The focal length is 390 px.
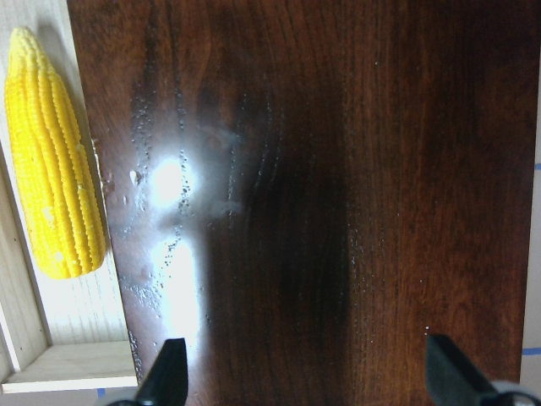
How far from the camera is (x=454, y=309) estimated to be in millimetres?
206

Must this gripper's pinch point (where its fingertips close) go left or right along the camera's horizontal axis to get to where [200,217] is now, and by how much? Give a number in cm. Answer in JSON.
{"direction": "left", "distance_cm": 4.8}

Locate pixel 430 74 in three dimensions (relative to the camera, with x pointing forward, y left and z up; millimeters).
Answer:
(176, -71, 59)

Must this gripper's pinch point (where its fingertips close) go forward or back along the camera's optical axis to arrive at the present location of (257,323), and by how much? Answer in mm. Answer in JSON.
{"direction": "forward", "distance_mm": 48}

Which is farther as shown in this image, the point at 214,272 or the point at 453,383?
the point at 214,272

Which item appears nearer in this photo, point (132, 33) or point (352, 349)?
point (132, 33)

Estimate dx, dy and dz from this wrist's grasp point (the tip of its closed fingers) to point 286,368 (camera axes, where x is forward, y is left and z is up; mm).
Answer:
(55, 5, -32)

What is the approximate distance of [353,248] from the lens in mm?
198

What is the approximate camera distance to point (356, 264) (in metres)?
0.200

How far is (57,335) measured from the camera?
1.254 ft

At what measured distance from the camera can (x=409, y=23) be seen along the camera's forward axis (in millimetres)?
171

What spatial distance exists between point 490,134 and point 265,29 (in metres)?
0.114

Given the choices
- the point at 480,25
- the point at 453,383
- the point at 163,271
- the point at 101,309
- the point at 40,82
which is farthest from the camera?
the point at 101,309

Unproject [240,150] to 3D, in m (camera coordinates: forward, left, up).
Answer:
(0.183, 0.015, 0.025)

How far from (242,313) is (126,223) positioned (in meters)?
0.075

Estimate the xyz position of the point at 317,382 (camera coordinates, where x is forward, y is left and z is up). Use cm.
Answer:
(21.8, -2.5, -9.9)

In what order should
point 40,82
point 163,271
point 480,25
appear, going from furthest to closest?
1. point 40,82
2. point 163,271
3. point 480,25

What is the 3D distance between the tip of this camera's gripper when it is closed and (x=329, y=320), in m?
0.051

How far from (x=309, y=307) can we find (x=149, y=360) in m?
0.091

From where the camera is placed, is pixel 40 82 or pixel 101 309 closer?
pixel 40 82

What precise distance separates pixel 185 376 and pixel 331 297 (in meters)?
0.089

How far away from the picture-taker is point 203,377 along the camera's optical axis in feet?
0.706

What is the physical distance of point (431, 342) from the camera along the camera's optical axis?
14.0cm

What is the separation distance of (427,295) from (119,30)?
195 mm

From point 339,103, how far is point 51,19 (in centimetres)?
25.0

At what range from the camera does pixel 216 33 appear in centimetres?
17.0

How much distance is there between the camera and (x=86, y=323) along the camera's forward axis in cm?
38.0
